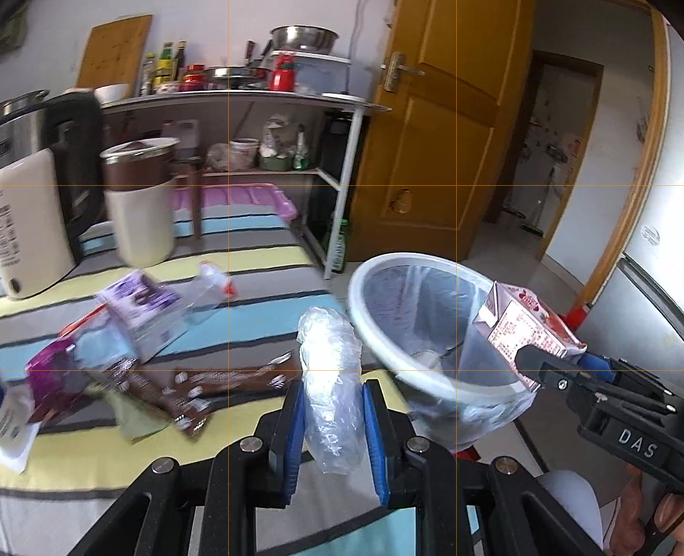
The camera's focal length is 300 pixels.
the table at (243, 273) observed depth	11.8 inches
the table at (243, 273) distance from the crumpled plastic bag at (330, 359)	8.4 inches
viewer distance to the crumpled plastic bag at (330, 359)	4.5 inches
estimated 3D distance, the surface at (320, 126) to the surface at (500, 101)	35.8 inches
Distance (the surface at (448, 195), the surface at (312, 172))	26.5 inches
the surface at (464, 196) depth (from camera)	55.0 inches
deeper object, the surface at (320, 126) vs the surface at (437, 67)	the surface at (320, 126)
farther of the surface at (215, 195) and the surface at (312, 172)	the surface at (312, 172)
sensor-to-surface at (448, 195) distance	53.7 inches
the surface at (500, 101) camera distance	43.9 inches
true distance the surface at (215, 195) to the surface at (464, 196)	46.2 inches
